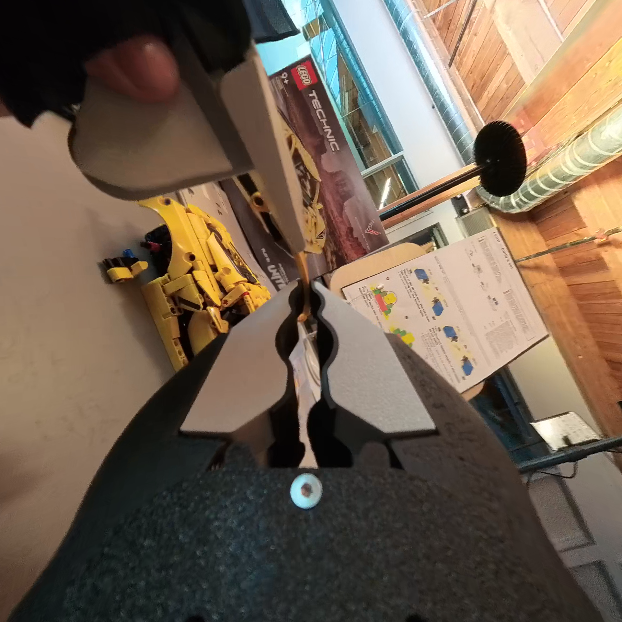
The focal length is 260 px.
Operator: depth from camera for the spot at pixel (591,354)
Give it in meters.
Robot: Approximately 3.350 meters
Operator: Depth estimate for the spot at pixel (310,185), please. Give it in meters.
Robot: Approximately 0.518 meters
Operator: Find the distance between the spot at pixel (13,563) and the spot at pixel (4,621). Give it in meters.
Robot: Approximately 0.014 meters
Operator: Determine the distance from the spot at pixel (123,100) to the spot at pixel (310,185). Give it in meters.
Robot: Approximately 0.491 meters
